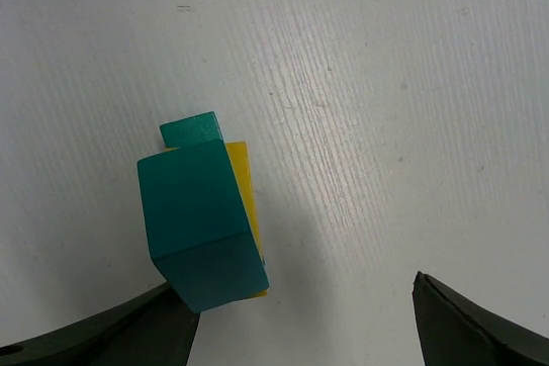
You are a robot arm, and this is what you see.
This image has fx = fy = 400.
1. gap between jaw tips and the wood block tower @ (x=203, y=227)? Reply in plain English.
Something like 2.3 inches.
